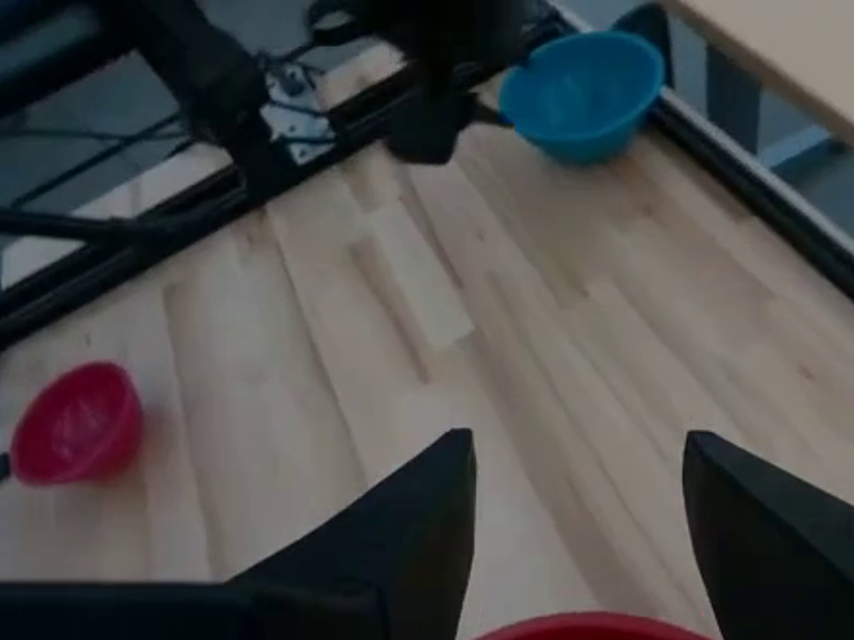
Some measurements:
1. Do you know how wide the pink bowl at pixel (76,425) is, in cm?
That'd be about 11.0 cm.
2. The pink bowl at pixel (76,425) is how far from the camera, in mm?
Maybe 576 mm.
